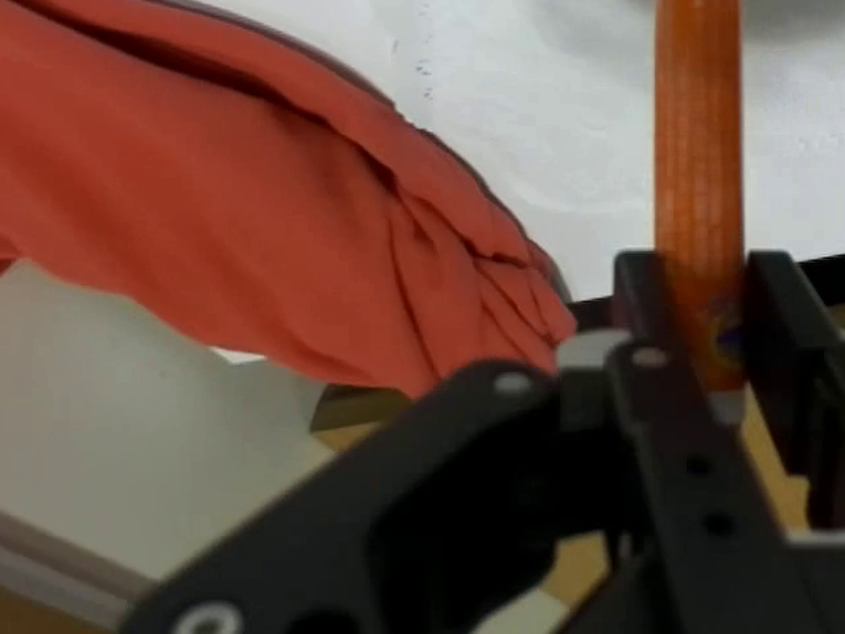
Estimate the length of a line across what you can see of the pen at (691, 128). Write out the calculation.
True size ≈ 1.6 cm
Endpoints: (654, 128), (742, 128)
Size in the image = 742 − 654 = 88 px
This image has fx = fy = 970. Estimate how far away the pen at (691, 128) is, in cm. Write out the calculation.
Distance = focal length × true size / size in the image = 970 × 1.6 / 88 = 17.6 cm
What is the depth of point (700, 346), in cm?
16.9
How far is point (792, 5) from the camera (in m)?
0.394
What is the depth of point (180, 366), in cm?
73.1
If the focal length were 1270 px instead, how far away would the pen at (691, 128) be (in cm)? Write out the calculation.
Distance = focal length × true size / size in the image = 1270 × 1.6 / 88 = 23.1 cm
